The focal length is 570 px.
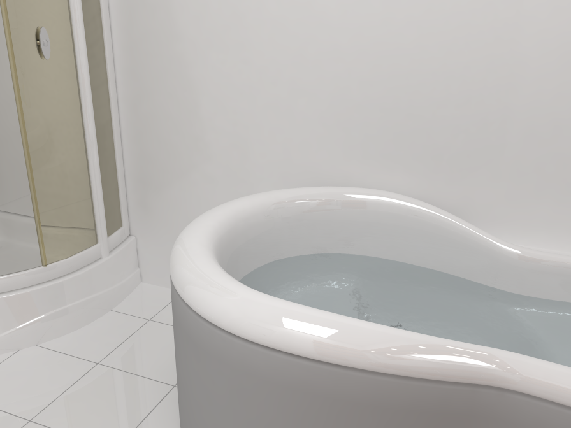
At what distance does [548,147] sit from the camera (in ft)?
6.02

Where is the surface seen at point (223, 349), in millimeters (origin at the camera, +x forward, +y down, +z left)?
(1288, 310, 142)

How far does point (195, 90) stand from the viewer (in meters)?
2.25

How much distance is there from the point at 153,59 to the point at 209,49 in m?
0.26

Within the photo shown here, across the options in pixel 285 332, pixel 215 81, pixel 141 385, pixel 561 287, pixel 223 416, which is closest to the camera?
pixel 285 332

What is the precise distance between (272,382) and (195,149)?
4.33 ft

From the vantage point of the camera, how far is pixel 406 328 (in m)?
1.55

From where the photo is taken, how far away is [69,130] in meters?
2.13

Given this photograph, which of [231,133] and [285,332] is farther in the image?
[231,133]

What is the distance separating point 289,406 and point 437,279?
81cm

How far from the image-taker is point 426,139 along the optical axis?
1.97 m

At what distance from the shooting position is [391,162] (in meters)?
2.05

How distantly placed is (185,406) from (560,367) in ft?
3.08

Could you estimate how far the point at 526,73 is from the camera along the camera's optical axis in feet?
5.87

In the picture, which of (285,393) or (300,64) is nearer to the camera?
(285,393)

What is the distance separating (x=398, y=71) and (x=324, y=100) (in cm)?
29

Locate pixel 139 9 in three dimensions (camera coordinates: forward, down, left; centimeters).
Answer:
(222, -80, 57)

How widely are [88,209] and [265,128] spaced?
2.59 ft

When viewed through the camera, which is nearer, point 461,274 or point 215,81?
point 461,274

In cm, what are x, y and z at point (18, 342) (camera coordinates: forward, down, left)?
(216, 50, 102)

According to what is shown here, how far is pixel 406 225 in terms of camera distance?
6.35 feet

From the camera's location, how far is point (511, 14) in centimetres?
175

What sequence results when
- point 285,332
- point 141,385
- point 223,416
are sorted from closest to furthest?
point 285,332 → point 223,416 → point 141,385
